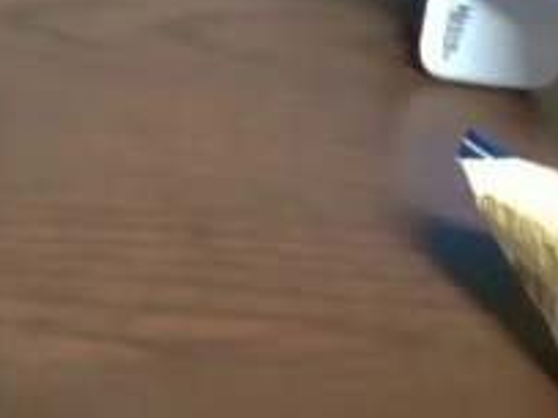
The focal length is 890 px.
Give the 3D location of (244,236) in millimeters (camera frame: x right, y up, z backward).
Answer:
(-13, -11, -379)

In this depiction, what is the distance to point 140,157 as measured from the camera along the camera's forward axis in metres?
0.415

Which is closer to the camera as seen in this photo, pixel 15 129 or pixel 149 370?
pixel 149 370

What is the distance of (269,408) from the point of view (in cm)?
30.7

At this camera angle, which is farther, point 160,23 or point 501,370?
point 160,23

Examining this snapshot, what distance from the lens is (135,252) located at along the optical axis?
1.194 ft

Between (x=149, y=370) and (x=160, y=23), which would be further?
(x=160, y=23)

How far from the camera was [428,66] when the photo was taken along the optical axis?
50.7cm

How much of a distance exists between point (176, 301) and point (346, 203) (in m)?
0.099

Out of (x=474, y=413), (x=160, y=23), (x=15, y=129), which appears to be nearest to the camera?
(x=474, y=413)

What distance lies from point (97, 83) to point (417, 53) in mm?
184

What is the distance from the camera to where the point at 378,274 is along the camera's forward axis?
36.9cm

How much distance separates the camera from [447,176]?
433 millimetres

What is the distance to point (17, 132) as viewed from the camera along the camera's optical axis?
1.377 feet

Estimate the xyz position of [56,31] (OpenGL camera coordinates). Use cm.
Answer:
(-11.6, 9.5, -49.8)

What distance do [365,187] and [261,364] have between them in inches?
4.91

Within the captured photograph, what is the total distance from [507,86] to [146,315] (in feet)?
0.909

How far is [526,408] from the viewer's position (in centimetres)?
31.8

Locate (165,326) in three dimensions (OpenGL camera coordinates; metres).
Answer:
(-0.040, -0.043, -0.334)

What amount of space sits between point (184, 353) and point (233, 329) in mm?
22

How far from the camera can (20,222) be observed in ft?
1.214

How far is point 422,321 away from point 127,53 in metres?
0.233

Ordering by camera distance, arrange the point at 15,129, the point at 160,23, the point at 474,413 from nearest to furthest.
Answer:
the point at 474,413 < the point at 15,129 < the point at 160,23
